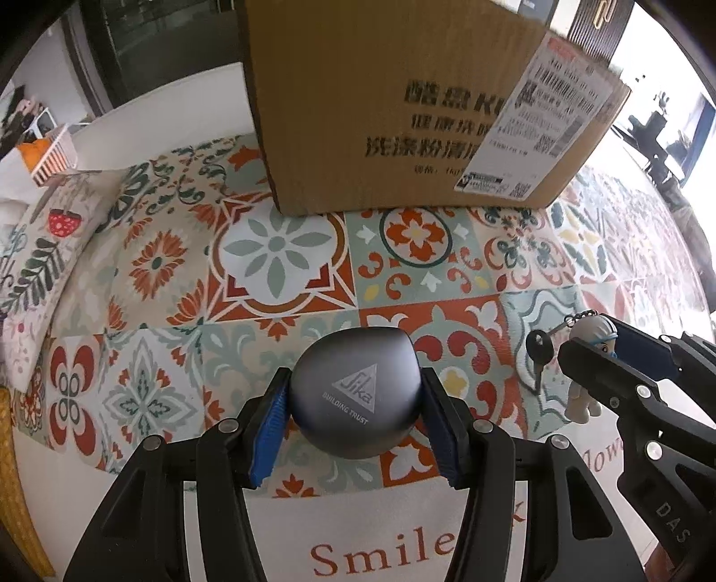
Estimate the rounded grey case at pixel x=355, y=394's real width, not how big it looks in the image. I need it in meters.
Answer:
0.052 m
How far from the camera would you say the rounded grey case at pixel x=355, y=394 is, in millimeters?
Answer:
99 mm
